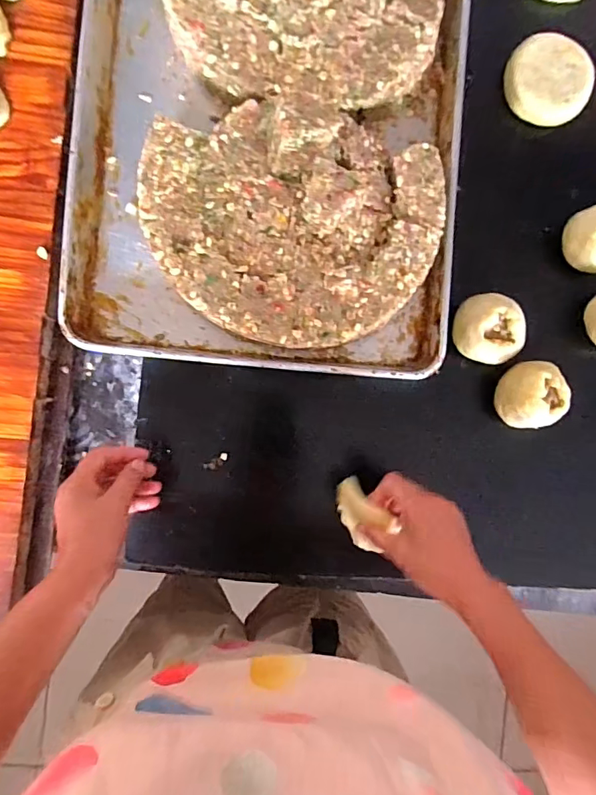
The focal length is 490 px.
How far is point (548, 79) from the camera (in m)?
0.571
